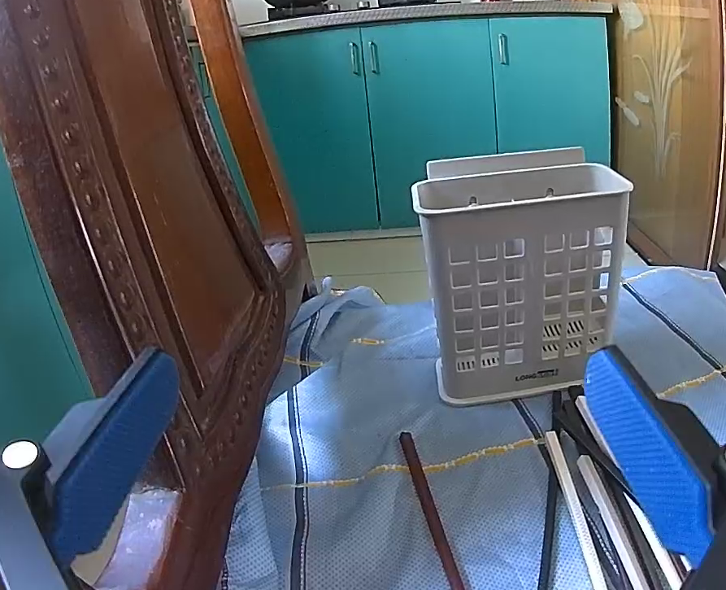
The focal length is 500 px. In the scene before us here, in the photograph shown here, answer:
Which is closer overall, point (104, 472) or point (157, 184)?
point (104, 472)

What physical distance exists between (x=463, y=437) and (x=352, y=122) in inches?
56.82

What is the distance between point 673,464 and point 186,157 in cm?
29.4

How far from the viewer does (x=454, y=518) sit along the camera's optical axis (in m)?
0.285

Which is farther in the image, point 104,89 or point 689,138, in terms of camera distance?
point 689,138

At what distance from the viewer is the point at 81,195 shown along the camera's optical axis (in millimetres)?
181

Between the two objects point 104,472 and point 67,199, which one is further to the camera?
point 67,199

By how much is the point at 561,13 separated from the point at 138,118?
1.598 metres

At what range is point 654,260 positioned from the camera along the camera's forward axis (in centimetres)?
134.1

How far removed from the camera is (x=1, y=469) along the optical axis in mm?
64

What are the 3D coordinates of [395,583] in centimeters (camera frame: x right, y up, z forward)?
(1.6, -16.4, 24.9)

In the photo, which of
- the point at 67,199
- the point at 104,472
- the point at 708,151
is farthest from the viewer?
the point at 708,151

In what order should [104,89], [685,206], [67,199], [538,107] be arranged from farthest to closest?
[538,107] → [685,206] → [104,89] → [67,199]

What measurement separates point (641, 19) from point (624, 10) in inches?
4.95

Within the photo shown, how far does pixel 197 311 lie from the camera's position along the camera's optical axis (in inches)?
10.60

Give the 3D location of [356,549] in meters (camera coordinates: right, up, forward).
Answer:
(-0.005, -0.152, 0.271)

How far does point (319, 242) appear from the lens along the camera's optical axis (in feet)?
6.011

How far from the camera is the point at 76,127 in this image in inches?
7.02

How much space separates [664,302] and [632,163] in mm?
1257

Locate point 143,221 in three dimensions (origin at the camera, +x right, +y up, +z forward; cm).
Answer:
(-10.9, 3.3, 22.9)

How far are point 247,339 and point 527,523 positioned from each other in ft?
0.694

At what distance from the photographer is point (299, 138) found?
1656mm

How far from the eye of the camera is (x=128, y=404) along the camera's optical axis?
0.091 meters
